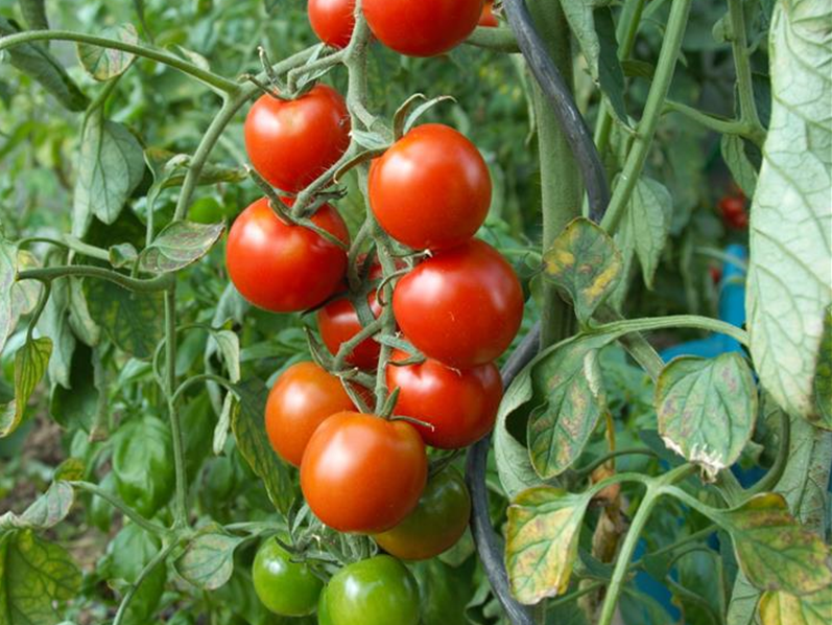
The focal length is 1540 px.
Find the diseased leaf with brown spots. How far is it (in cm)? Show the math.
Position in the image: (543, 541)
Opposite edges: (528, 603), (554, 488)
Size in pixels = √((554 - 528)² + (603 - 488)²) = 118 px
Physical size ≈ 3.6 cm
Depth = focal length · physical size / size in pixels = 1540 · 3.6 / 118 = 47.0 cm
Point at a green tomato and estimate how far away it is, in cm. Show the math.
Position in the image: (284, 581)
Opposite edges: (259, 547), (309, 612)
Size in pixels = √((309 - 259)² + (612 - 547)²) = 82 px
Physical size ≈ 3.1 cm
Depth = focal length · physical size / size in pixels = 1540 · 3.1 / 82 = 58.2 cm
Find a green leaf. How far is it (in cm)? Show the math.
Position in the image: (566, 403)
Opposite edges: (545, 478), (586, 337)
Size in pixels = √((586 - 545)² + (478 - 337)²) = 147 px
Physical size ≈ 4.6 cm
Depth = focal length · physical size / size in pixels = 1540 · 4.6 / 147 = 48.2 cm
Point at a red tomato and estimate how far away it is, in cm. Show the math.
Position in the image: (460, 305)
Opposite edges: (398, 322), (520, 288)
Size in pixels = √((520 - 398)² + (322 - 288)²) = 127 px
Physical size ≈ 4.0 cm
Depth = focal length · physical size / size in pixels = 1540 · 4.0 / 127 = 48.5 cm
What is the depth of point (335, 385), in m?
0.530
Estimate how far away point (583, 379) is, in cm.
49.2
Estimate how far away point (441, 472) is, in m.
0.539
